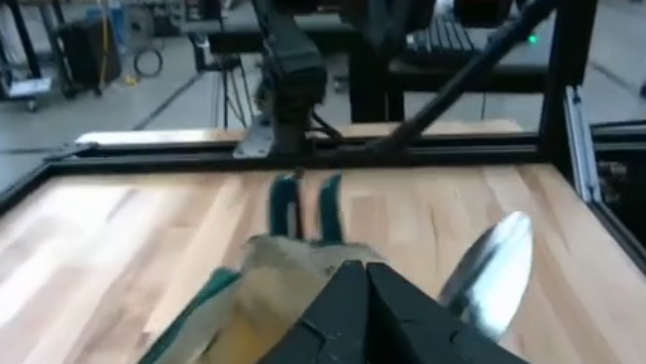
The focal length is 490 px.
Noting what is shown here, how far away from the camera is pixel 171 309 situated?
1.429ft

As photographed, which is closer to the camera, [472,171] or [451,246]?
[451,246]

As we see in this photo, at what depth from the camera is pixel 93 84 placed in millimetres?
4214

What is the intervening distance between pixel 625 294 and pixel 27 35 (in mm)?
4716

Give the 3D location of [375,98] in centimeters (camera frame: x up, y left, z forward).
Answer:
(16.5, -10.3, 96.3)

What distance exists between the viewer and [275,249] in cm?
26.6

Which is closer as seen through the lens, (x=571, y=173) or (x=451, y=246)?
(x=451, y=246)

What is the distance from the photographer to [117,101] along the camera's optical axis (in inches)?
155.96

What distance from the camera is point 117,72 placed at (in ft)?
14.478

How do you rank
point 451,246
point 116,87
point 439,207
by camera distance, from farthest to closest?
point 116,87
point 439,207
point 451,246

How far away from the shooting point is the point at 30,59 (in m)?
4.089

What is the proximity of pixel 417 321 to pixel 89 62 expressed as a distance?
15.181ft

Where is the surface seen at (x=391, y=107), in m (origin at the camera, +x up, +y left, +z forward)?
(0.146, -0.134, 0.953)

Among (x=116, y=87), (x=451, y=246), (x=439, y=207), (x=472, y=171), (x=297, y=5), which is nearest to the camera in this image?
(x=297, y=5)

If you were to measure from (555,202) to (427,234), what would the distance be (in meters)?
0.164

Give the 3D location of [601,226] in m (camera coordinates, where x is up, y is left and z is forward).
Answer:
(-0.048, -0.296, 0.511)

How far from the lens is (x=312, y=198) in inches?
24.18

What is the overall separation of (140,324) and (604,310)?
0.397 meters

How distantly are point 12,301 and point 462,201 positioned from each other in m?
0.488

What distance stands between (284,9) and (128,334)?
0.987 feet

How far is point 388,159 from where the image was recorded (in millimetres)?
674

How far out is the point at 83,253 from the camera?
20.69 inches

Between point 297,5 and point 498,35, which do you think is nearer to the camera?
point 297,5
